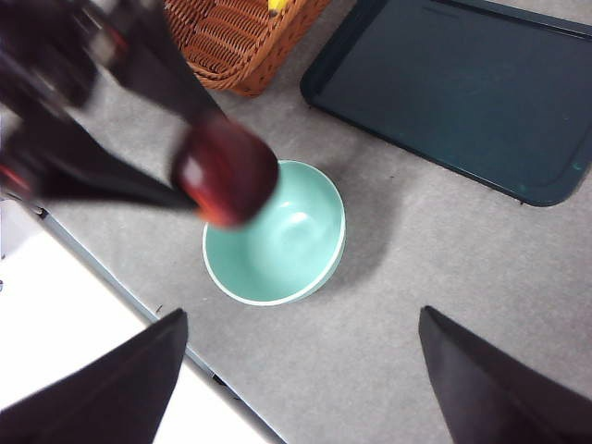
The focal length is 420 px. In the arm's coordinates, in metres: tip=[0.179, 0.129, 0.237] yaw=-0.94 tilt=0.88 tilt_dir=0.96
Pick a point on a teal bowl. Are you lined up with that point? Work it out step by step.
Teal bowl: at (274, 261)
Where the gripper would land if lowered vertically: (408, 381)
Gap right in the picture ≈ -0.104 m
Gap up in the picture ≈ 0.100 m
Picture right, in the arm's axes = (cos(yaw), sin(yaw)) = (cos(-0.94), sin(-0.94)) = (0.590, -0.808)
Picture up, in the arm's axes = (-sin(yaw), cos(yaw)) = (0.808, 0.590)
Move = gap right × picture right + gap up × picture up = -0.104 × (0.590, -0.808) + 0.100 × (0.808, 0.590) = (0.019, 0.143) m
Goal = tip + move = (0.179, 0.129) + (0.019, 0.143) = (0.198, 0.272) m
Length of the move = √(0.019² + 0.143²) = 0.144 m
Lined up (within 0.02 m)? 0.144 ≥ 0.02, so no
